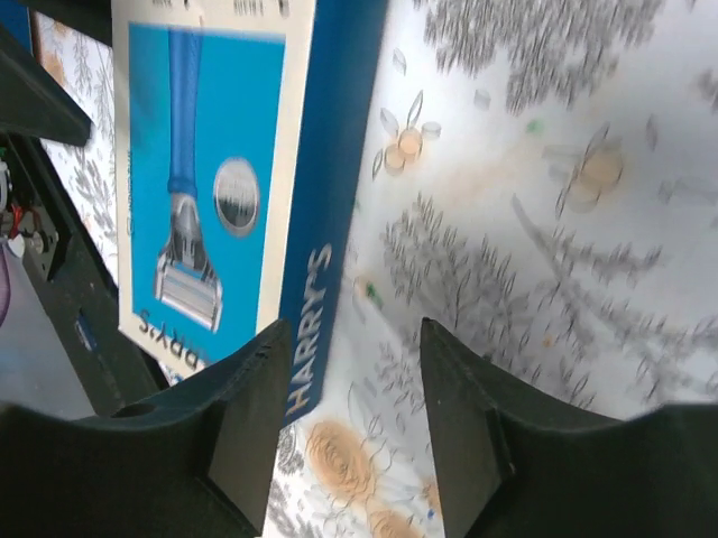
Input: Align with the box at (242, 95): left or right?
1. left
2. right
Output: 1.
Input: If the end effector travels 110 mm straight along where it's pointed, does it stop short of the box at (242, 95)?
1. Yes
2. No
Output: 2.
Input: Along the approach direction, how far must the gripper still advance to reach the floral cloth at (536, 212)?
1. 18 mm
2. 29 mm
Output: 1.
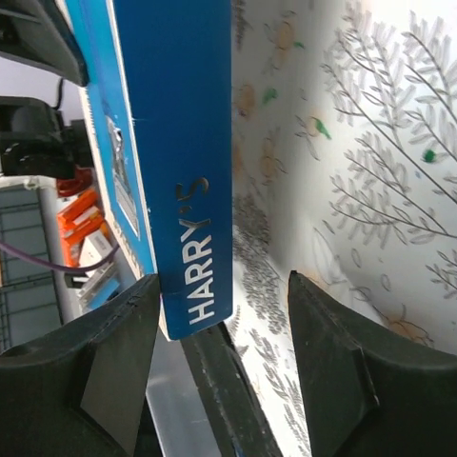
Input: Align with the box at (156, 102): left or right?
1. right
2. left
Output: 2.
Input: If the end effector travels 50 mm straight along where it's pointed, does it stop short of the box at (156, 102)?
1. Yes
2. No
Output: 2.
